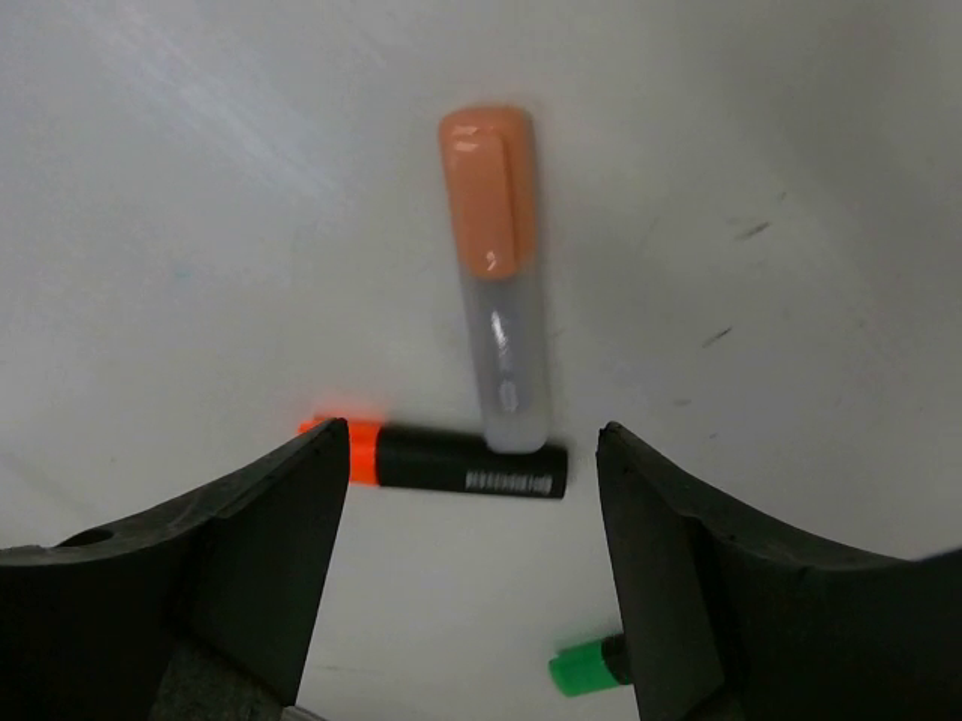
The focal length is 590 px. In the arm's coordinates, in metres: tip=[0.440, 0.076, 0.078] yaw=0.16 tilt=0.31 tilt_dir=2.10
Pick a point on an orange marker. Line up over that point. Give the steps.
Orange marker: pixel (486, 141)
Where the gripper would land: (497, 319)
Offset right in the picture ≈ -0.001 m
Offset up in the picture ≈ 0.061 m
Picture right, in the arm's axes = (cos(yaw), sin(yaw)) = (cos(0.16), sin(0.16)) = (0.987, 0.159)
Picture up, in the arm's axes = (-sin(yaw), cos(yaw)) = (-0.159, 0.987)
Move = offset right × picture right + offset up × picture up = -0.001 × (0.987, 0.159) + 0.061 × (-0.159, 0.987) = (-0.011, 0.060) m
Target = tip + move = (0.440, 0.076) + (-0.011, 0.060) = (0.429, 0.136) m
Length of the move = √((-0.011)² + 0.060²) = 0.061 m
Lined up before moving (within 0.02 m)? 0.061 ≥ 0.02, so no
